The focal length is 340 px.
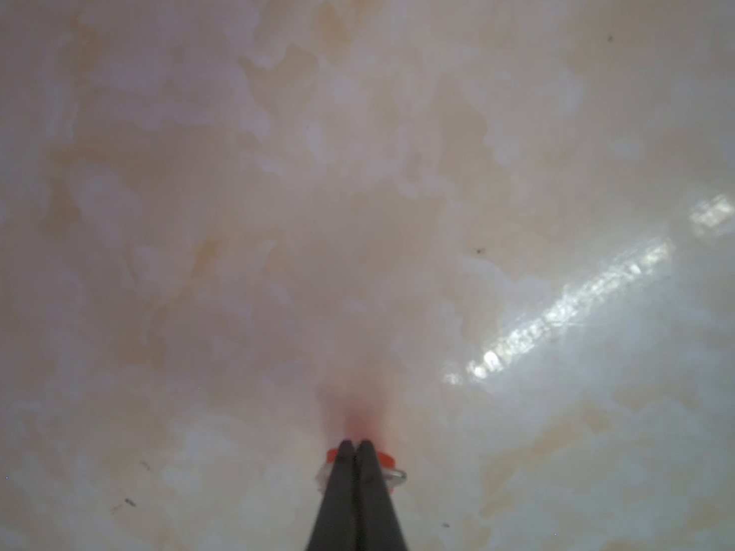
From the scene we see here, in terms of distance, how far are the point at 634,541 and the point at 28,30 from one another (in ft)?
0.87

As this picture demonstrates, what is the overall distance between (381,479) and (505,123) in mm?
92

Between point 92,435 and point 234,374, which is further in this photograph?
point 92,435

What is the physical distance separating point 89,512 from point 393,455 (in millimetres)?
161

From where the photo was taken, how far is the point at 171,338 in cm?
13.0

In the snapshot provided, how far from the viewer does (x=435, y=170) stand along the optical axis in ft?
0.33

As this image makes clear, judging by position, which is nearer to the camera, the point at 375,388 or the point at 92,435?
the point at 375,388

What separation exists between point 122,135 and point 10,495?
7.74 inches

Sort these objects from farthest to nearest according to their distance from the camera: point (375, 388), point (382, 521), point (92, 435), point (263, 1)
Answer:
point (92, 435) > point (375, 388) > point (263, 1) > point (382, 521)

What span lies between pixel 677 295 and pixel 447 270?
0.07 metres

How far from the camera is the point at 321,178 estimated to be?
0.10 metres

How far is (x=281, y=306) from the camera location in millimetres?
119

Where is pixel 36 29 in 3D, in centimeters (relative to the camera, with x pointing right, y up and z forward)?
(-10.9, 7.6, 10.4)

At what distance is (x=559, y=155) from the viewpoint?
0.10m

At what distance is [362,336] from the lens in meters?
0.12

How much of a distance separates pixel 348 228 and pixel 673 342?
103 mm

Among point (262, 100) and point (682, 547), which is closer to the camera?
point (262, 100)

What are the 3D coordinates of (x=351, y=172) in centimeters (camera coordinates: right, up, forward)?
(-0.5, 3.0, 10.3)

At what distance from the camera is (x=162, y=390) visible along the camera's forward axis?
138 mm

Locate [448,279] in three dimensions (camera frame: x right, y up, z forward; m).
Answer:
(0.025, -0.001, 0.108)

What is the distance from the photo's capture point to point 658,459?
0.380 ft

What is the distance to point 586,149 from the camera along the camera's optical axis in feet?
0.31

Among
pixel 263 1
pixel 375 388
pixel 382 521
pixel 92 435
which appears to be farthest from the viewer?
pixel 92 435
